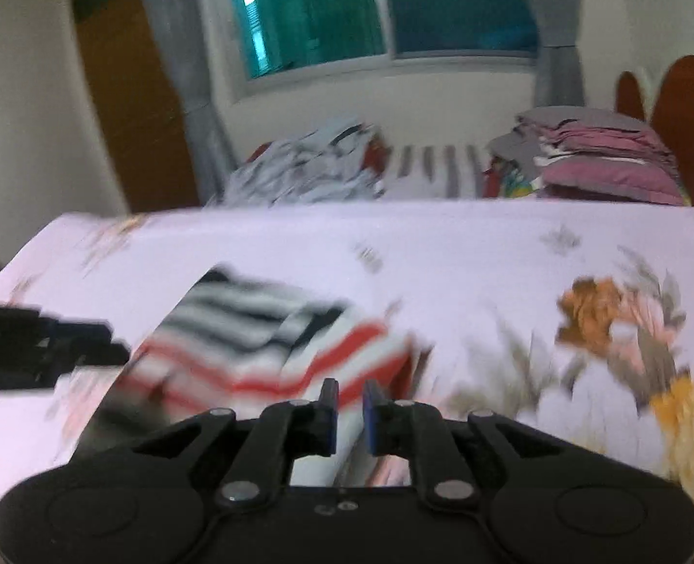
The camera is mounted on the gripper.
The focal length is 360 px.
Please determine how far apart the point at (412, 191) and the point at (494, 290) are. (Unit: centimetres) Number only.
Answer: 100.3
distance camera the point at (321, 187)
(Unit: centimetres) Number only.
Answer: 127.6
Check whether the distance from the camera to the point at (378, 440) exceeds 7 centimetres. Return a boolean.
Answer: True
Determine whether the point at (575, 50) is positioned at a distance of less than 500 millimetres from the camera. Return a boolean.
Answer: False
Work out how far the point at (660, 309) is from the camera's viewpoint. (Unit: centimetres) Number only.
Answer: 25.1
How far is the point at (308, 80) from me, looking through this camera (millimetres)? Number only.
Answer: 1702
